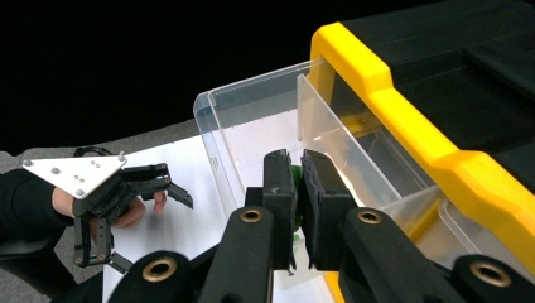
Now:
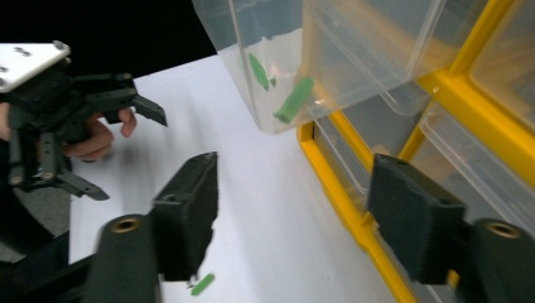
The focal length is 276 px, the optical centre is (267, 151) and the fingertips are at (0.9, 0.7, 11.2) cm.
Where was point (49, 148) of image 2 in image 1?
[103, 232]
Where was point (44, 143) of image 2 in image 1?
[99, 227]
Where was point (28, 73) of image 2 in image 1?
[99, 183]
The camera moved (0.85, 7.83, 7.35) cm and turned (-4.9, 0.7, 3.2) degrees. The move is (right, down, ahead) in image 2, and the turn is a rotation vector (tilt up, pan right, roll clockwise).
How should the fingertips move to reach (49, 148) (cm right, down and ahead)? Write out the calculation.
In image 1: (103, 232)
Lens distortion: small
With the camera's turn undone = (103, 232) rotated by (4.9, -0.7, -3.2) degrees = (106, 216)
Disparity in y = 216 - 148 = 68 px
Pixels from centre = 216 - 151 = 65 px
Depth = (focal length · move down - pixels from centre · move ahead) / disparity = (276 · 7.83 - 65 · 7.35) / 68 = (2161.08 - 477.75) / 68 = 1683.33 / 68 = 24.8 cm
Right of the camera ≈ -19.8 cm
Down from the camera ≈ -0.3 cm
From the fingertips = (right, down, depth) - fingertips = (-19.8, -0.3, 24.8) - (0.9, 0.7, 11.2) = (-20.7, -1.0, 13.6) cm
Between the fingers? no
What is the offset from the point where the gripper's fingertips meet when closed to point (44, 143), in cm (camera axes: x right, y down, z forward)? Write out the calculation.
In image 1: (99, 227)
Lens distortion: small
With the camera's turn undone = (99, 227) rotated by (4.9, -0.7, -3.2) degrees = (102, 212)
Disparity in y = 212 - 143 = 69 px
Pixels from centre = 212 - 151 = 61 px
Depth = (focal length · move down - pixels from centre · move ahead) / disparity = (276 · 7.83 - 61 · 7.35) / 69 = (2161.08 - 448.35) / 69 = 1712.73 / 69 = 24.8 cm
Right of the camera ≈ -20.3 cm
Down from the camera ≈ -0.7 cm
From the fingertips = (right, down, depth) - fingertips = (-20.3, -0.7, 24.8) - (0.9, 0.7, 11.2) = (-21.2, -1.4, 13.6) cm
Between the fingers? no
